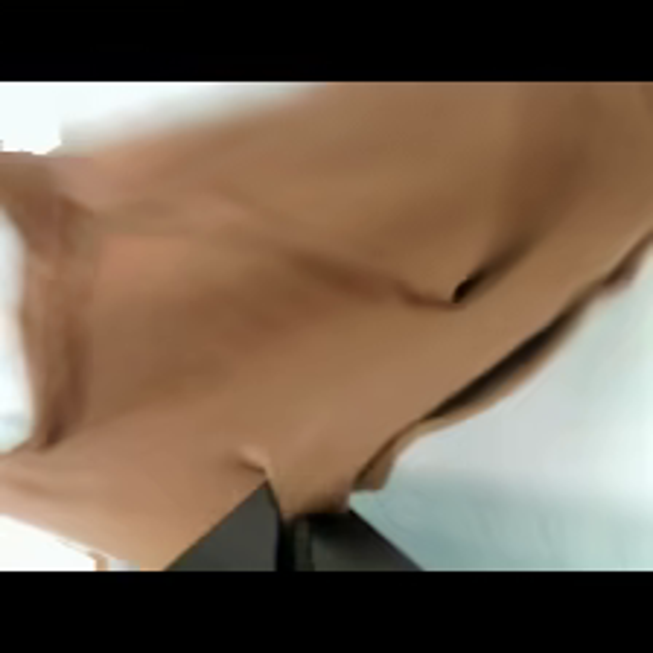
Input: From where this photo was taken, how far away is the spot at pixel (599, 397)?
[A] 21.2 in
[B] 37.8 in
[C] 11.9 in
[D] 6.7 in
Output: C
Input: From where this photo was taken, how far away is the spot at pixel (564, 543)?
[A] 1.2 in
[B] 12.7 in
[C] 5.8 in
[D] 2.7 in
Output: B
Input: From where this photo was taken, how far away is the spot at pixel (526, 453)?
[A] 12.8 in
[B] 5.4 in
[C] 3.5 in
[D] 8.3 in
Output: A
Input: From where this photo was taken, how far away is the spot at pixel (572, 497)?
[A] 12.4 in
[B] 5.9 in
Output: A
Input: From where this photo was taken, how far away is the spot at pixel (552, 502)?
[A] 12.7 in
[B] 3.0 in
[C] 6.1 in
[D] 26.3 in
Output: A
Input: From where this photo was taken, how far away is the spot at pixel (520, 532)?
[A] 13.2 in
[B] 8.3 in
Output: A
